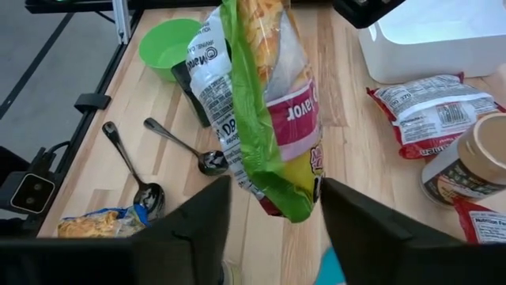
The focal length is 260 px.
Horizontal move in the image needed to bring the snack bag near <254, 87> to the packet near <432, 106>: right.
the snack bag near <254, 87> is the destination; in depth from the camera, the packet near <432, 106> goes closer
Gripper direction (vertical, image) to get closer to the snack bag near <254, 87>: up.
